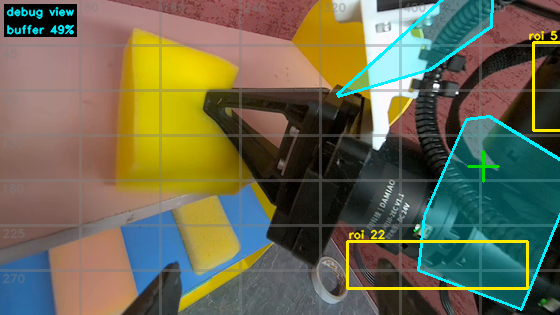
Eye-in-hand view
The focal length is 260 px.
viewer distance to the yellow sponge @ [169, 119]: 155mm
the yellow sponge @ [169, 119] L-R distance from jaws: Left 62mm
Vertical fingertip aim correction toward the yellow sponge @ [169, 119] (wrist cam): Up
